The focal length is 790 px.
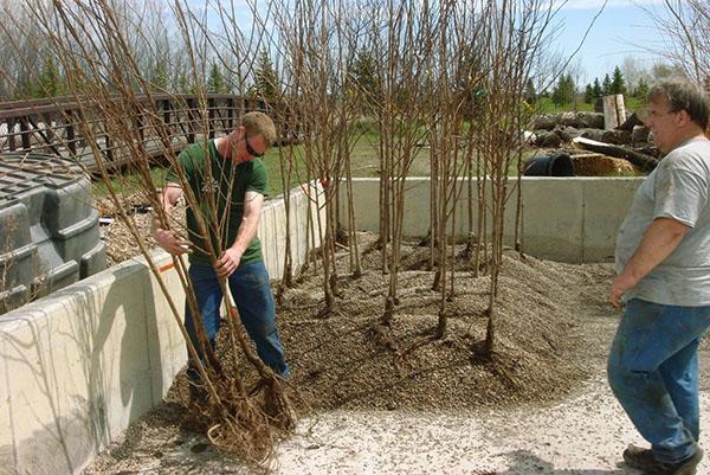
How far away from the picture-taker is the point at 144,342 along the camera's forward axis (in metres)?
4.20

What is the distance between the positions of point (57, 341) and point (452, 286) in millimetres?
3000

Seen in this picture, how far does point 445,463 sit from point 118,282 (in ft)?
6.02

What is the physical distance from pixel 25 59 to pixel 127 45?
0.42 metres

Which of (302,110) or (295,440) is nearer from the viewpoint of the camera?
(295,440)

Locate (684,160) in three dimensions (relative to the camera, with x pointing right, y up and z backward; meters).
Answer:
(1.28, 0.30, -3.06)

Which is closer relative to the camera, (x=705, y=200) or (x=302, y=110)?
(x=705, y=200)

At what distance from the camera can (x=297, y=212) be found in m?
7.50

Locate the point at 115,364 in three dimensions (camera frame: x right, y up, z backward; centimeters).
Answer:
(-118, -63, -388)

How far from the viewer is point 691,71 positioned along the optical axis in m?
7.04

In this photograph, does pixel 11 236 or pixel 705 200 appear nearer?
pixel 705 200

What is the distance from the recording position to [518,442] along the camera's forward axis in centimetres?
401

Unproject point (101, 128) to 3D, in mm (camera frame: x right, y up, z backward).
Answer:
(-1228, 527, -3807)

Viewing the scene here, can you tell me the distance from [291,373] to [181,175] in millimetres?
1704

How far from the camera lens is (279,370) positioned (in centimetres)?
435

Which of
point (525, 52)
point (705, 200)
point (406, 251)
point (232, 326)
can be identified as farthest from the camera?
point (406, 251)

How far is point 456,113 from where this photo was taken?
5.34 metres

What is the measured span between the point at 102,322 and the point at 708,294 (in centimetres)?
271

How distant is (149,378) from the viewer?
14.0 ft

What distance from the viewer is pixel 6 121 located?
723 cm

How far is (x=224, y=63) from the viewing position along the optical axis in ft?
12.5

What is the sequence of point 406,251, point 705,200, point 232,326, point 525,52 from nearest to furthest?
1. point 705,200
2. point 232,326
3. point 525,52
4. point 406,251

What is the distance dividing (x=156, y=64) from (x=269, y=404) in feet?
5.94
